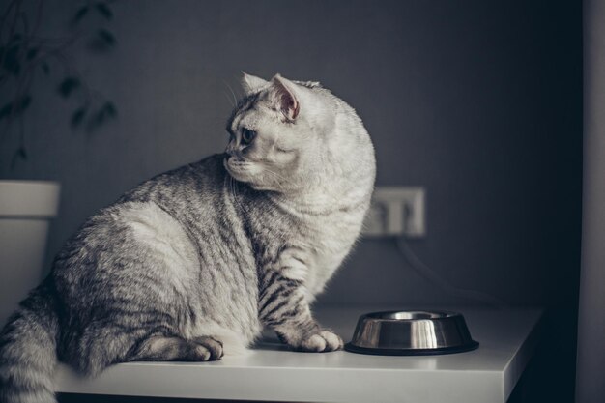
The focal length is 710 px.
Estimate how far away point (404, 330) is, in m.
1.051
